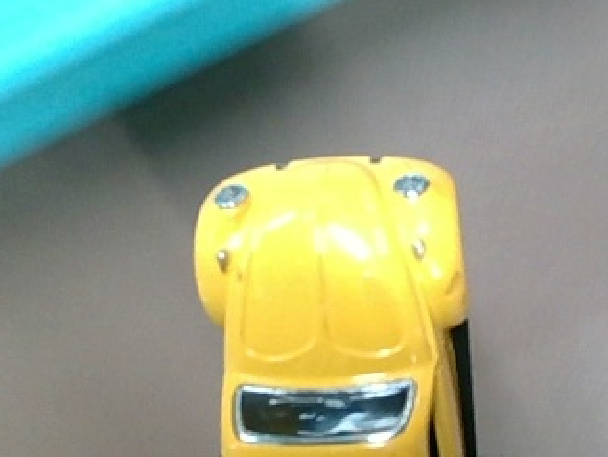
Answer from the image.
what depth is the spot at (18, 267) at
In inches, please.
12.7 in
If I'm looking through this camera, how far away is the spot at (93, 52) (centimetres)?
23.2 cm
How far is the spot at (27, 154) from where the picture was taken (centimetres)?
31.7 cm
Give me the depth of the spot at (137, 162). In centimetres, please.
31.0 cm
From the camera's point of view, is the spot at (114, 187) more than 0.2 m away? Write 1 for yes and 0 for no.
1
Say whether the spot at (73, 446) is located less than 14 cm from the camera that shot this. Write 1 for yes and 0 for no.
0
